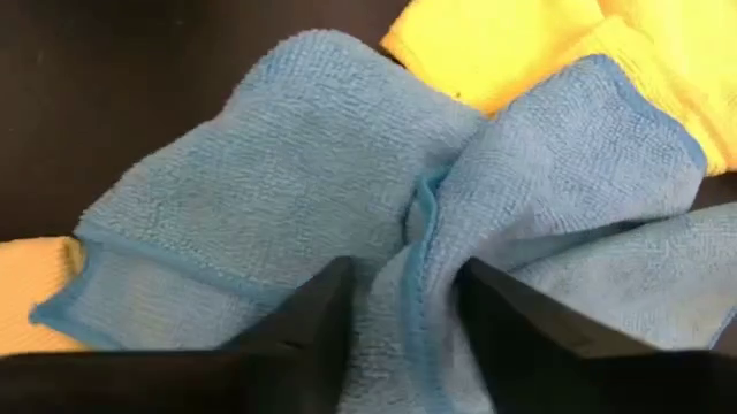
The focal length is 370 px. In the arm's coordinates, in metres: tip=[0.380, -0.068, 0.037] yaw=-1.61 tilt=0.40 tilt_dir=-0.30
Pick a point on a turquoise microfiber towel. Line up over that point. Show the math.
Turquoise microfiber towel: at (285, 189)
Going straight down, the gripper lands at: (406, 272)
Gap right in the picture ≈ -0.035 m
Gap up in the picture ≈ 0.024 m
Picture right, in the arm's axes = (cos(yaw), sin(yaw)) = (cos(-1.61), sin(-1.61)) = (-0.039, -0.999)
Picture up, in the arm's axes = (-sin(yaw), cos(yaw)) = (0.999, -0.039)
Move = gap right * picture right + gap up * picture up = -0.035 * (-0.039, -0.999) + 0.024 * (0.999, -0.039) = (0.025, 0.034) m
Goal = tip + move = (0.380, -0.068) + (0.025, 0.034) = (0.405, -0.034) m
Length of the move = sqrt(0.025^2 + 0.034^2) = 0.042 m
Lined up to begin with (within 0.02 m)? 0.042 >= 0.02, so no
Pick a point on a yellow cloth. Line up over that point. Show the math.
Yellow cloth: at (481, 46)
Going straight down, the gripper lands at: (406, 272)
Gap right in the picture ≈ 0.031 m
Gap up in the picture ≈ 0.077 m
Picture right, in the arm's axes = (cos(yaw), sin(yaw)) = (cos(-1.61), sin(-1.61)) = (-0.039, -0.999)
Picture up, in the arm's axes = (-sin(yaw), cos(yaw)) = (0.999, -0.039)
Move = gap right * picture right + gap up * picture up = 0.031 * (-0.039, -0.999) + 0.077 * (0.999, -0.039) = (0.076, -0.034) m
Goal = tip + move = (0.380, -0.068) + (0.076, -0.034) = (0.456, -0.102) m
Length of the move = sqrt(0.076^2 + (-0.034)^2) = 0.083 m
Lined up to begin with (within 0.02 m)? 0.083 >= 0.02, so no
